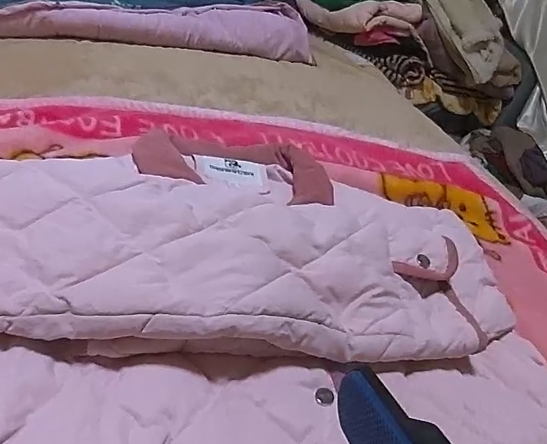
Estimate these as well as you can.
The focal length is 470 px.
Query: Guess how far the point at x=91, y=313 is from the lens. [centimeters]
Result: 26.5 centimeters
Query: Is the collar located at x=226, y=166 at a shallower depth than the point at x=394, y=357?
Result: No
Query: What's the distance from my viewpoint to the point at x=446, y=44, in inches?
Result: 66.6 inches
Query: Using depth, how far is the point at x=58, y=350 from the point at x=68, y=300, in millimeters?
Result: 37 millimeters
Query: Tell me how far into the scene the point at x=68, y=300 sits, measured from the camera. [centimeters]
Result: 26.5 centimeters
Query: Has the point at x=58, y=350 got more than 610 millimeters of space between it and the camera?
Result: No
